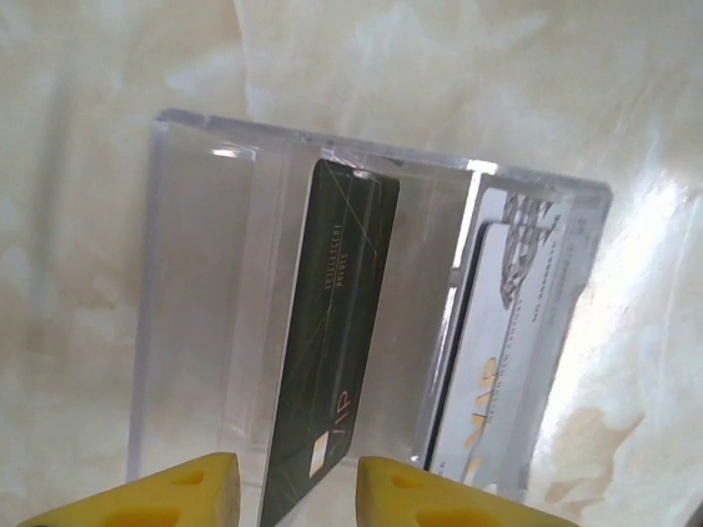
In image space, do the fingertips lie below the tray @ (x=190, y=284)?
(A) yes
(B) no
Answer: A
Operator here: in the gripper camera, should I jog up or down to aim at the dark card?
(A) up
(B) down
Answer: A
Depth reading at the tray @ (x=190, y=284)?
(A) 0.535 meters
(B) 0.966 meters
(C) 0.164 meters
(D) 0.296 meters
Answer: C
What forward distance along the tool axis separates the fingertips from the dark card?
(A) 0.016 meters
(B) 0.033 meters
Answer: B
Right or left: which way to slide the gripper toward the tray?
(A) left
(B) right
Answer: A
